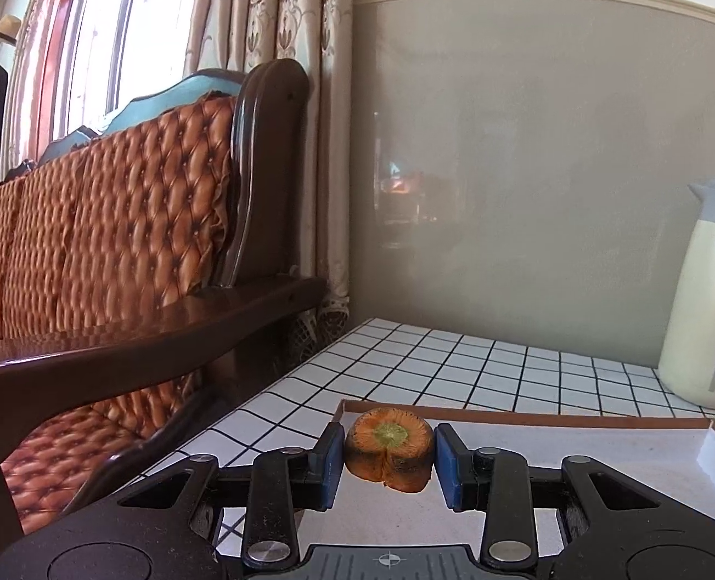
Find the distance between the spot at pixel (x=160, y=249) and the camera. Report lengths in centimeters. Return JSON.
=> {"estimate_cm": 56.1}
quick check: the spot at pixel (x=186, y=302) or the spot at pixel (x=597, y=497) closer to cam? Return JSON.
=> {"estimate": "spot at pixel (x=597, y=497)"}
How far does the spot at pixel (x=445, y=121) lie from the point of view of this shot? Report lengths in centimeters. Return JSON.
=> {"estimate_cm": 57.7}
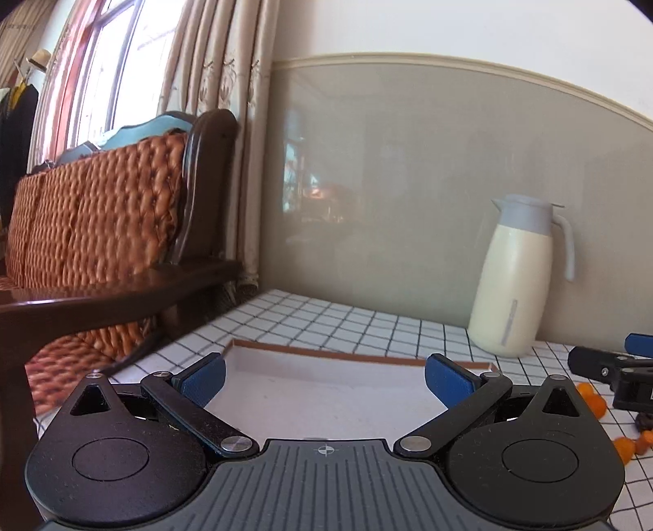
Find the distance between the spot at pixel (x=498, y=139) and the camera. Report lengths in centimeters. Return JSON.
=> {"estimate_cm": 50.2}
quick check: the spot at pixel (x=217, y=224) or the spot at pixel (x=138, y=83) closer to cam? Return JSON.
=> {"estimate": "spot at pixel (x=217, y=224)"}
How far does the spot at pixel (x=100, y=244) lie from the point of view of this shot? Report lengths in centimeters. Return JSON.
=> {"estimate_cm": 60.9}
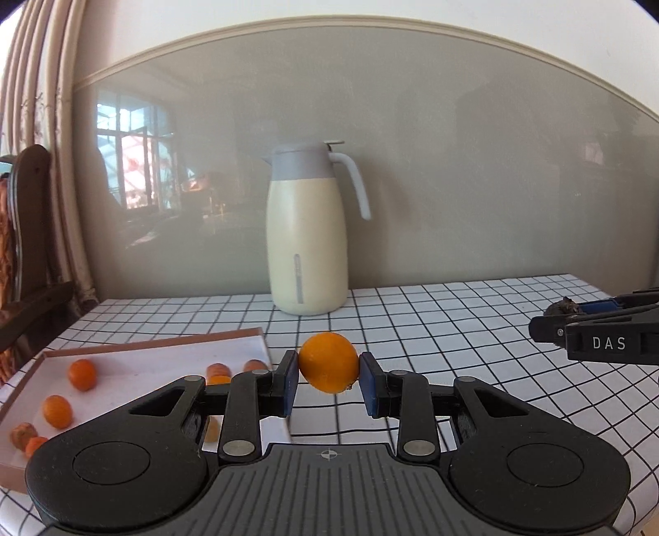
Find the distance between the spot at pixel (x=144, y=226) and the camera. Report lengths in centimeters. Return JSON.
=> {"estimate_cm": 58.7}
quick check: the spot at pixel (x=573, y=273) or the spot at pixel (x=525, y=440) closer to cam? Return JSON.
=> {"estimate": "spot at pixel (x=525, y=440)"}
How far does the spot at pixel (x=307, y=319) lie from the point of view of this shot? Report lengths in centimeters. Return JSON.
=> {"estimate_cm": 49.4}
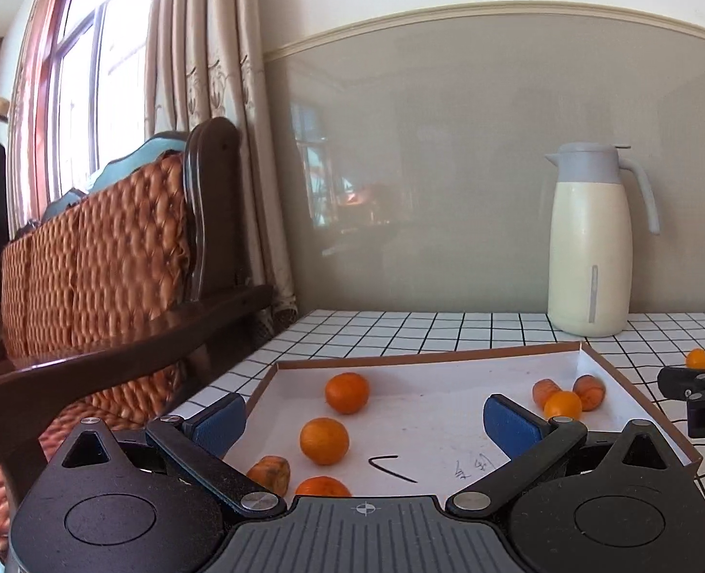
Find the distance between the spot at pixel (x=239, y=495) and the camera. Report lengths in centimeters. Return JSON.
=> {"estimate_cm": 6.0}
quick check: the spot at pixel (x=221, y=98) or the spot at pixel (x=487, y=449) closer to cam? Return JSON.
=> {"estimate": "spot at pixel (x=487, y=449)"}
How far does the spot at pixel (x=370, y=430) lie from the point of view of this shot? Report lengths in centimeters. Return JSON.
=> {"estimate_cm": 31.0}
